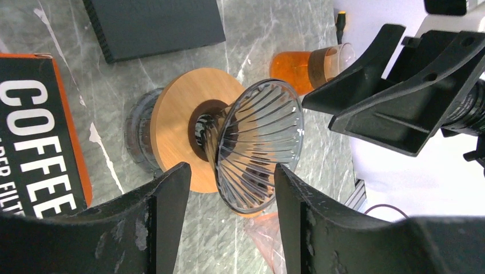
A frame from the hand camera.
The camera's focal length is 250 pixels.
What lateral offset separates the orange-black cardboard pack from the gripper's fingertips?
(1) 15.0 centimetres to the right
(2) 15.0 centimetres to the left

(2) 15.0 centimetres to the left

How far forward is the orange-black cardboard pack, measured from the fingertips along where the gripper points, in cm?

1.5 centimetres

